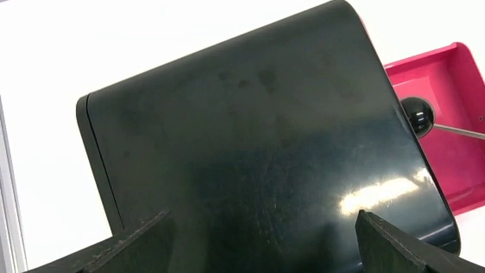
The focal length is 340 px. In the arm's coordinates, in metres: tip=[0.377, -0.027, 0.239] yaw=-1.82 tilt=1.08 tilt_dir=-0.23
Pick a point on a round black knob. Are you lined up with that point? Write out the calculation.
Round black knob: at (418, 111)
Where the gripper would land, going straight down: (271, 225)
Offset right in the image ≈ 0.098 m
Offset up in the image ≈ 0.077 m
Image right, in the arm's axes = (cos(yaw), sin(yaw)) = (cos(-1.82), sin(-1.82)) = (-0.247, -0.969)
Image up, in the arm's axes = (-sin(yaw), cos(yaw)) = (0.969, -0.247)
Move = offset right · image right + offset up · image up = 0.098 · (-0.247, -0.969) + 0.077 · (0.969, -0.247) = (0.050, -0.114) m
New position = tip + move = (0.377, -0.027) + (0.050, -0.114) = (0.427, -0.141) m
Distance to move = √(0.050² + (-0.114)²) = 0.124 m
Lined up (within 0.02 m)? 0.124 ≥ 0.02, so no
